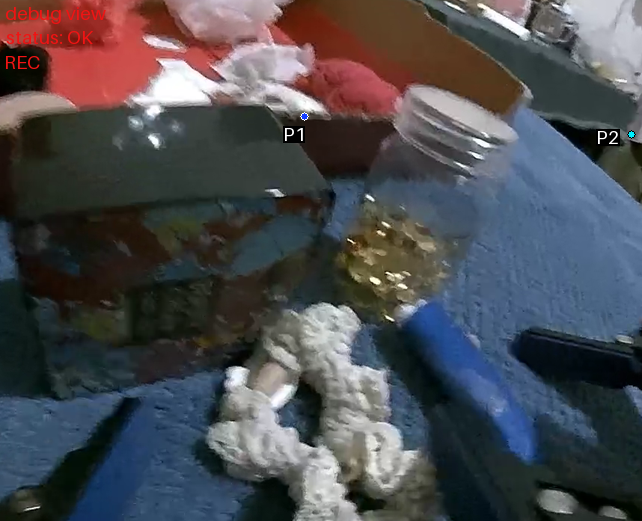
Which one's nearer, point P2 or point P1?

Pretty sure it's point P1.

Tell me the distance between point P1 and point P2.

Just about 2.346 meters.

